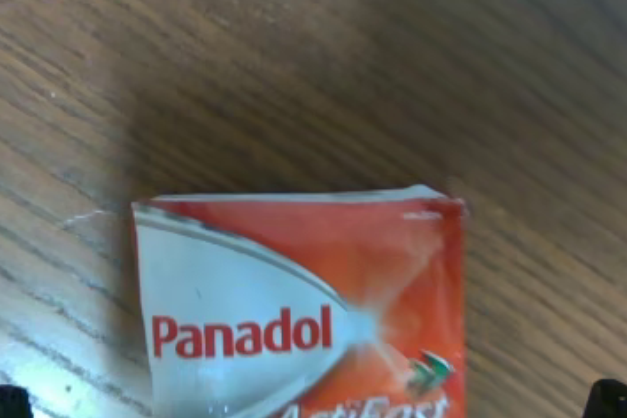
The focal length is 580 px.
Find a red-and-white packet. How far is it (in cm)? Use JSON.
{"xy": [303, 286], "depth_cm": 11.9}
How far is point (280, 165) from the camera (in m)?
0.15
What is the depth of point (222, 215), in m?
0.12
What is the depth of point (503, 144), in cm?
16.0
